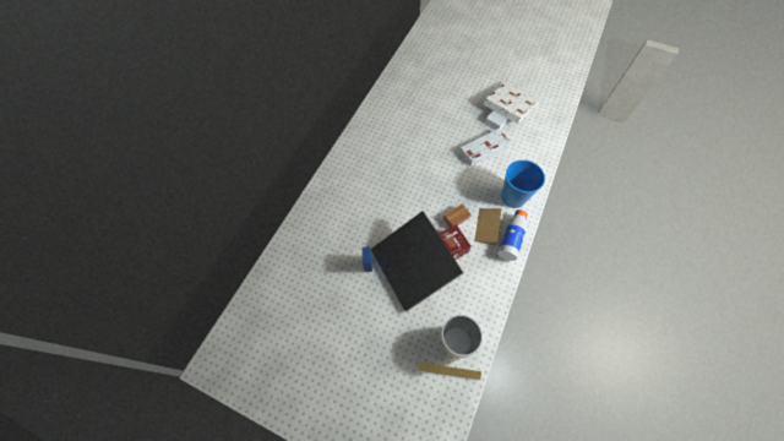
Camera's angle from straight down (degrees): 27
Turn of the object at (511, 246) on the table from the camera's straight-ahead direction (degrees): 25
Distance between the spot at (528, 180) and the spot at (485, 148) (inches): 5.6
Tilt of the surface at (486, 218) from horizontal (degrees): 24
